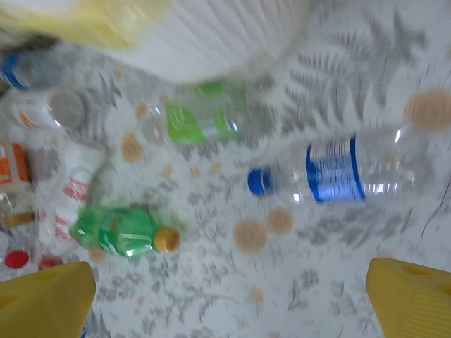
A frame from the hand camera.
Input: The green-labelled bottle seen at x=127, y=232 won't move. To reach it, does the blue cap seen at x=258, y=179 go up or down in the image?
Output: down
Input: With respect to the picture, does the green-labelled bottle seen at x=127, y=232 head down or up to reach the blue label seen at x=331, y=163?
Output: up
Input: Depth check: is the blue label seen at x=331, y=163 closer to or farther from the camera than the green-labelled bottle seen at x=127, y=232 is? Answer closer or farther.
Output: closer
Input: Judging by the photo, is the blue cap seen at x=258, y=179 left of the gripper fingertips or right of them?
Output: right
Input: Which lateral side of the green-labelled bottle seen at x=127, y=232, as seen in the photo, are the fingertips on?
Output: right
Input: Using the green-labelled bottle seen at x=127, y=232 as the anchor, say whether the blue label seen at x=331, y=163 is right or left of it in the image.
Output: right
